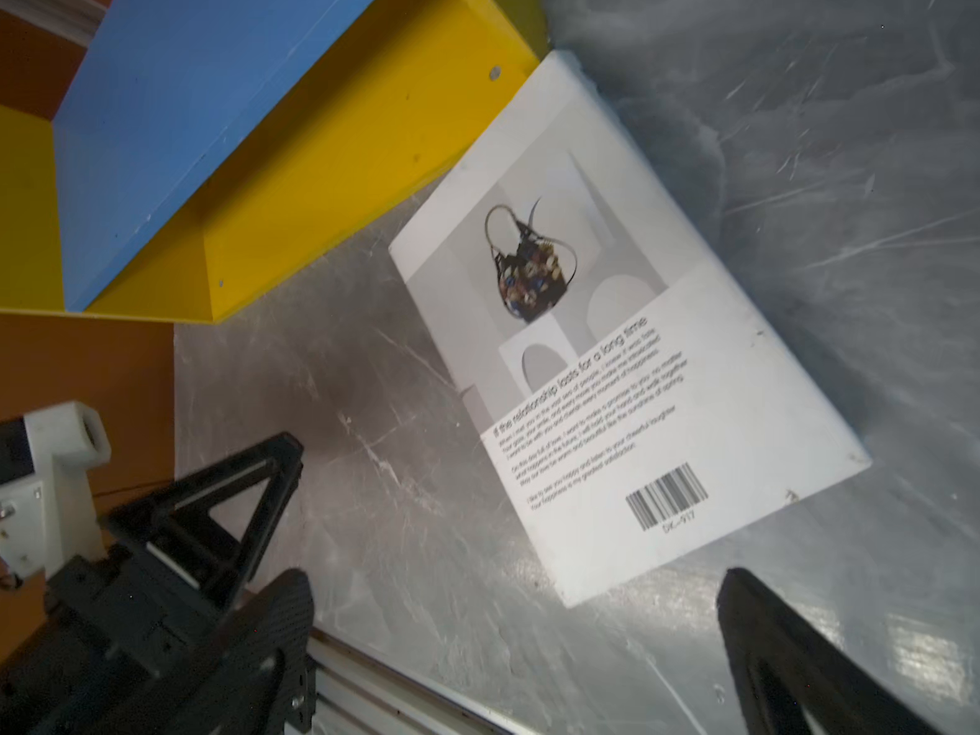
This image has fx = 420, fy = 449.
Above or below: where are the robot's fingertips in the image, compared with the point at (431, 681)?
The robot's fingertips appear above the point at (431, 681) in the image.
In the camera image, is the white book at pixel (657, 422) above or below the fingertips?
The white book at pixel (657, 422) appears above the fingertips in the camera image.
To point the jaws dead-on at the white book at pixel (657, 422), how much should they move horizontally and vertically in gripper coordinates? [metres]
Go 0.078 metres to the right and 0.042 metres down.
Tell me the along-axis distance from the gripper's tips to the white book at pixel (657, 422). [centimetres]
11.7 centimetres or so.
